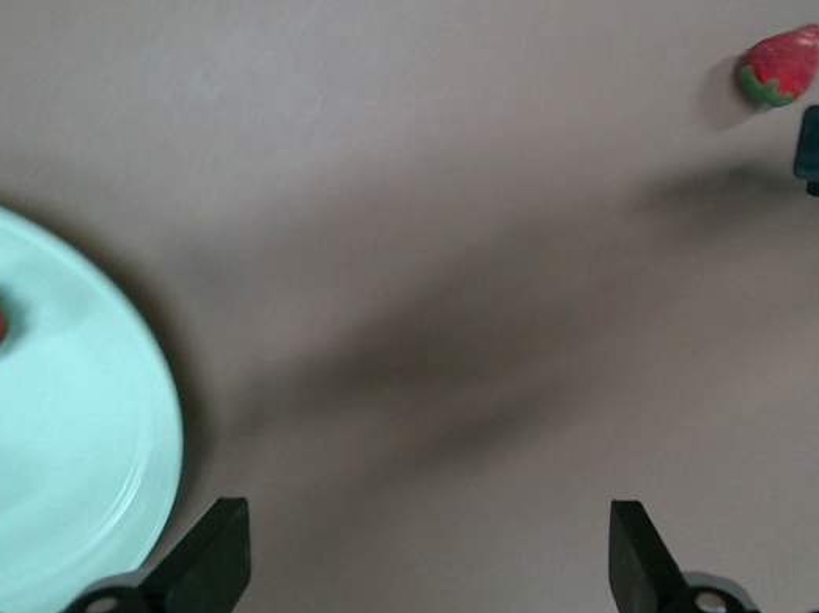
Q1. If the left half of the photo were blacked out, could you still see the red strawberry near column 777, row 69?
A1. Yes.

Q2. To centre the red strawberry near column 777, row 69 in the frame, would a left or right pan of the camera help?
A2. Right.

